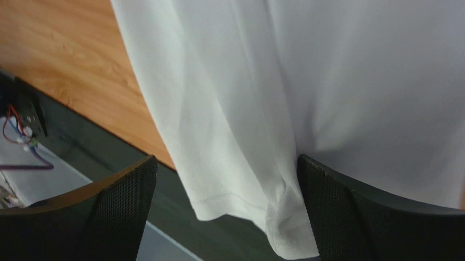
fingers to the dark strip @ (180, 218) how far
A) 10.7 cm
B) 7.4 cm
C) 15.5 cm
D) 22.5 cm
C
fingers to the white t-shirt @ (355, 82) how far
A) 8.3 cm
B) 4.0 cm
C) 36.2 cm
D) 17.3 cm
A
